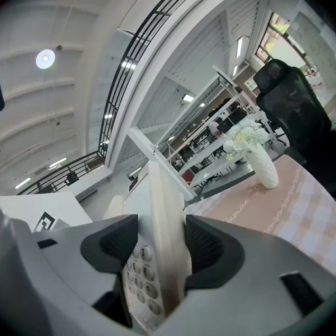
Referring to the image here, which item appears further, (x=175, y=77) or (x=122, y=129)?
(x=122, y=129)

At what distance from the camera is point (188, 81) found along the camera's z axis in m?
2.422

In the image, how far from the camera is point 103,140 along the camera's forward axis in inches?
137.39

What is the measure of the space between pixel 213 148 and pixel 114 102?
2.946 m

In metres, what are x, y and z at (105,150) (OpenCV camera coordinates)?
(-2.701, -0.760, 3.826)

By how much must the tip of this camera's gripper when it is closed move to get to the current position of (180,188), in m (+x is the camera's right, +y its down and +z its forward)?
(0.317, 0.437, 2.201)

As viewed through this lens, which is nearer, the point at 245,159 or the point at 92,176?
the point at 245,159

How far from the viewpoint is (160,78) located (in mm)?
1452

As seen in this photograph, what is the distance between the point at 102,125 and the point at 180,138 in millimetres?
4731

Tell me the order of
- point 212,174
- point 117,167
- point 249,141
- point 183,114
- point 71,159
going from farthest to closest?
point 71,159 → point 117,167 → point 212,174 → point 183,114 → point 249,141

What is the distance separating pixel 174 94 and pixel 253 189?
3.416 meters

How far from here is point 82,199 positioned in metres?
3.148

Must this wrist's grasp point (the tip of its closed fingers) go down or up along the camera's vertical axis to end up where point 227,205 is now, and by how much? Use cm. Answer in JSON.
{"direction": "down", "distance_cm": 12.2}

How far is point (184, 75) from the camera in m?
2.057

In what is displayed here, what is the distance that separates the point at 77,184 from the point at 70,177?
0.516 m

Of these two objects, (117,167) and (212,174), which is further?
(117,167)

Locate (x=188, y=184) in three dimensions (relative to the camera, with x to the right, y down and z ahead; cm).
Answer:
(51.0, 41.2, 240.3)

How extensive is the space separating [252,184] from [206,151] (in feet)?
5.439

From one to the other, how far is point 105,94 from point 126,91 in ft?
13.769

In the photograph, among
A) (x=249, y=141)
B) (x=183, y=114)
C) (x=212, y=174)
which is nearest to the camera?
(x=249, y=141)

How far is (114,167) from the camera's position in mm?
3552

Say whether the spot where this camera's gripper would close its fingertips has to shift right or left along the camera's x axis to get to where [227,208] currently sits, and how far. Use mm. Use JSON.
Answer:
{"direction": "right", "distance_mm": 284}

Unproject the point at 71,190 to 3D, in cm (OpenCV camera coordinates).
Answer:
(-332.4, 80.4, 250.2)

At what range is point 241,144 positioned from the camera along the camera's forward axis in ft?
0.777

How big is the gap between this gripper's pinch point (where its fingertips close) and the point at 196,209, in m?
0.560

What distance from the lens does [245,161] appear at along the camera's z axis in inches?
84.65

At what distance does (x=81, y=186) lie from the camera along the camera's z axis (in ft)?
9.159
